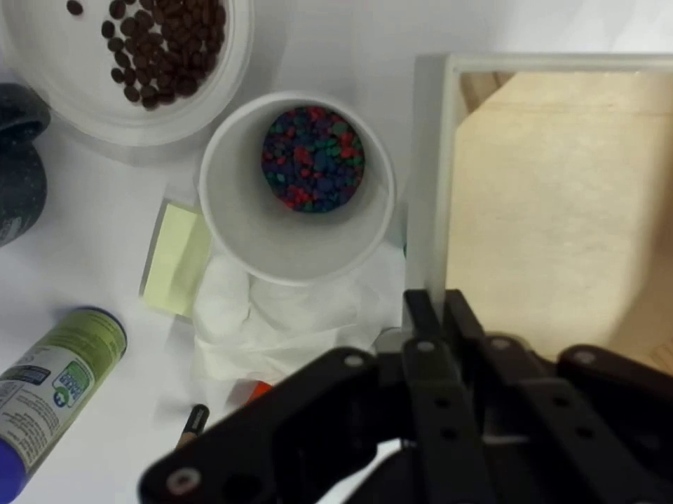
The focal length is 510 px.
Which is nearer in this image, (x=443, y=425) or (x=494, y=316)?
(x=443, y=425)

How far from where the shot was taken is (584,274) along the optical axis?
0.23 m

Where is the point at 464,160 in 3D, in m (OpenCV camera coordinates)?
(0.051, -0.037, 0.206)

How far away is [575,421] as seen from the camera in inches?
3.59

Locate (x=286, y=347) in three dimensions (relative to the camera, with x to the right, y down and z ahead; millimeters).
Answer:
(-36, 70, 373)

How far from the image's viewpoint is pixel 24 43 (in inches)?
11.71

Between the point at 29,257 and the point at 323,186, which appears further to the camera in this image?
the point at 29,257

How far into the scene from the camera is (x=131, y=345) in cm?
38.0

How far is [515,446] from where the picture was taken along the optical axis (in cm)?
9.4

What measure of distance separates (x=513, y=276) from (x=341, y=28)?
0.18 meters

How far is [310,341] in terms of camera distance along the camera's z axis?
0.37 meters

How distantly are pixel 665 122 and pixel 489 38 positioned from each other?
0.13 meters

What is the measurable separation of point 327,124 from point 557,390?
0.23 metres

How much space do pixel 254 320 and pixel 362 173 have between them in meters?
0.11

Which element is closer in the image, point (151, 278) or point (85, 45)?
point (85, 45)

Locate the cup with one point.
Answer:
(296, 237)

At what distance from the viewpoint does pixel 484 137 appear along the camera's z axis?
203 mm

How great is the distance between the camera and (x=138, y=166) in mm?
334
